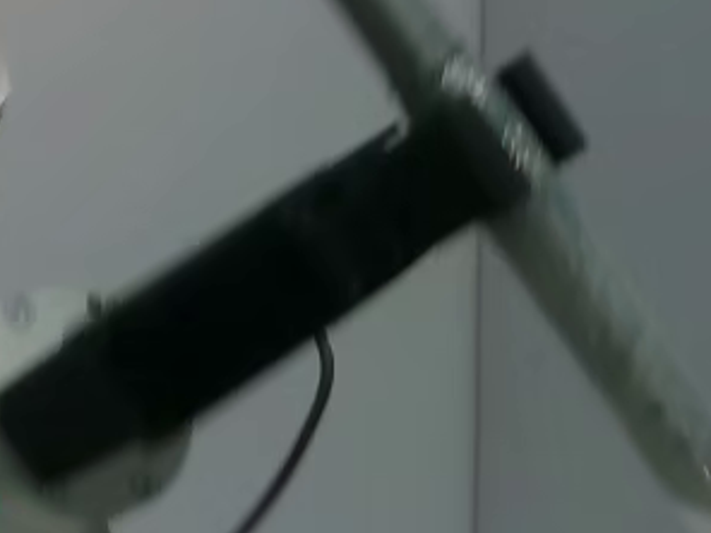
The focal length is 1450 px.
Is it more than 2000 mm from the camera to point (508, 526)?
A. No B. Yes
A. No
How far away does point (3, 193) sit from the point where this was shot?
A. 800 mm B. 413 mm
A. 800 mm
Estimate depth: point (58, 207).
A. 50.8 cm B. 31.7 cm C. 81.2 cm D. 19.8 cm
C. 81.2 cm
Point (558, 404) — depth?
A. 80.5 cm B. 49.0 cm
A. 80.5 cm
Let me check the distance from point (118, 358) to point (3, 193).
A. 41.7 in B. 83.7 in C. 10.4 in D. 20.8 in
D. 20.8 in
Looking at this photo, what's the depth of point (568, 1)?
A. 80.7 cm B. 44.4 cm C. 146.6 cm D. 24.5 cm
A. 80.7 cm
